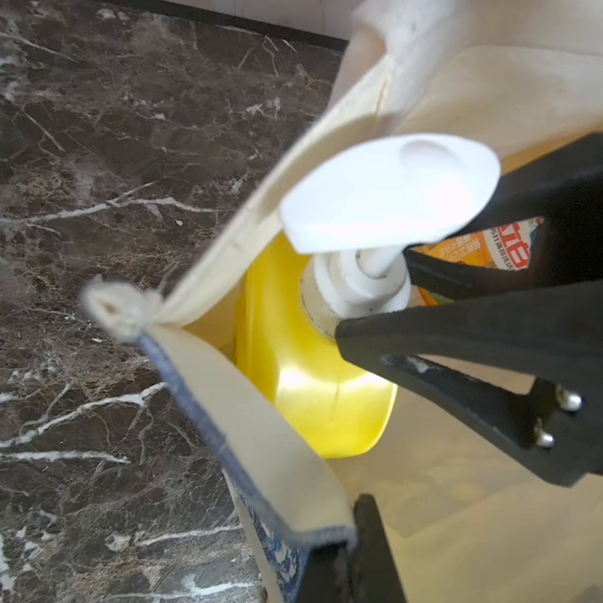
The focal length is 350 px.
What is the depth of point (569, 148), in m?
0.102
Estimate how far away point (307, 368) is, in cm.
13.4
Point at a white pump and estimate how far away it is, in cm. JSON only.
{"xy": [399, 191], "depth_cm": 8.0}
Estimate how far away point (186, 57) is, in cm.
37.5
